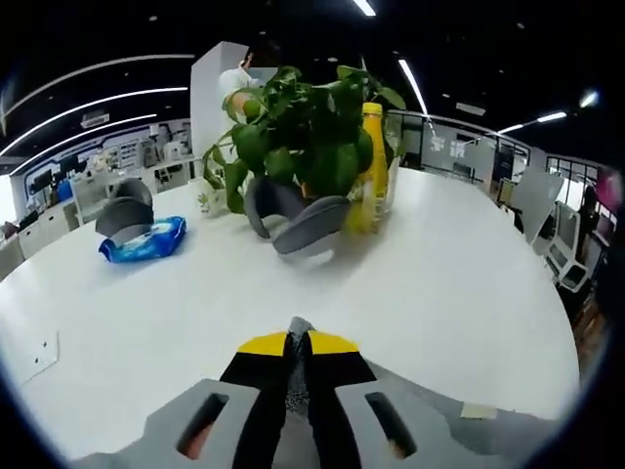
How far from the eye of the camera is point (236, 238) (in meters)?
0.320

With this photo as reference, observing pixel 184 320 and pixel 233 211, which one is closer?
pixel 184 320

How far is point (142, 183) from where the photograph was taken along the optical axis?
1.034ft

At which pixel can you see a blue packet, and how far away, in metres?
(145,240), 0.245 metres

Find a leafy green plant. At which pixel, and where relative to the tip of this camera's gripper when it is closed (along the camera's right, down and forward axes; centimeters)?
(298, 131), offset (-0.8, -20.3, 14.5)

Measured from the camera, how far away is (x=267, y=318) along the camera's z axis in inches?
7.08

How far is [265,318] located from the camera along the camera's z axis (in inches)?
7.08

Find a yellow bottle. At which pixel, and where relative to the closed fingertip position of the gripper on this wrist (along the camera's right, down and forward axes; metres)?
[373,167], offset (0.100, -0.152, 0.151)

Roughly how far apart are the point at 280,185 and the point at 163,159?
323.4 centimetres

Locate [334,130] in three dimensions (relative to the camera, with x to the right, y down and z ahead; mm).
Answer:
(39, -145, 250)

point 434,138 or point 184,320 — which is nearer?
point 184,320

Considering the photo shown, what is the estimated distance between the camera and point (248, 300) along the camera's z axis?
20.0cm

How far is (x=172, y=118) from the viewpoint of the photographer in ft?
12.892

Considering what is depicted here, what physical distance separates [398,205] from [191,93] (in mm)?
3895

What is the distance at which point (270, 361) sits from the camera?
76mm

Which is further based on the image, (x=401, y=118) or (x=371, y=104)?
(x=401, y=118)

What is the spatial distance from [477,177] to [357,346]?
6.870 meters

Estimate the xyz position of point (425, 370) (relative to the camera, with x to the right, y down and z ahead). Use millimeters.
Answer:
(96, 106, 119)

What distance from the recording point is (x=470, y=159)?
4350 mm

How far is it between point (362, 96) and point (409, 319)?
12.59 inches

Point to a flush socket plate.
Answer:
(37, 357)
